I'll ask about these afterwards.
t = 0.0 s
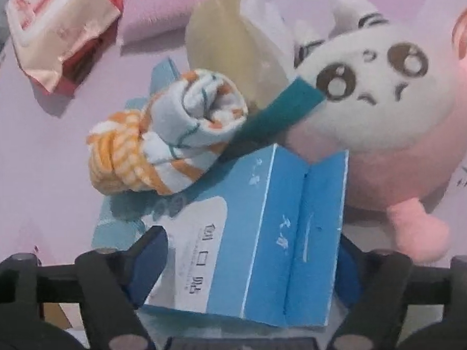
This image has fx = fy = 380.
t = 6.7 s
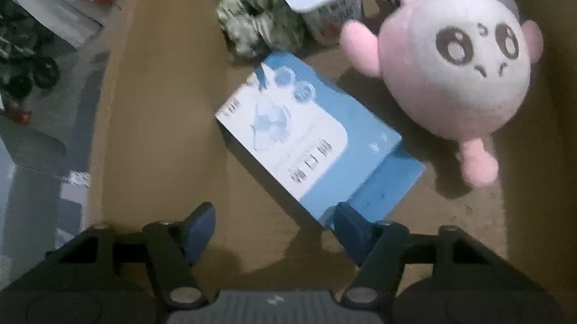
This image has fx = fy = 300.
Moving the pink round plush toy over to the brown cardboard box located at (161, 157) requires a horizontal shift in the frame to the left.
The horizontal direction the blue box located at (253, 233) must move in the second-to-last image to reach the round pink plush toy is right.
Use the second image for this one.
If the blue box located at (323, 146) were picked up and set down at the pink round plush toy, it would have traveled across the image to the right.
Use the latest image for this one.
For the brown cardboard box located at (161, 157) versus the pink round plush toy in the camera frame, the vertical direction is down.
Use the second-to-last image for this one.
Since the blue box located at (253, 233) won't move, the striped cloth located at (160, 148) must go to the right in the image to meet it.
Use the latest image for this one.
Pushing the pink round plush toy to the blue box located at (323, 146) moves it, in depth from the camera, farther
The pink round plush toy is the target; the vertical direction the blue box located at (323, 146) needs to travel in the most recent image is up.
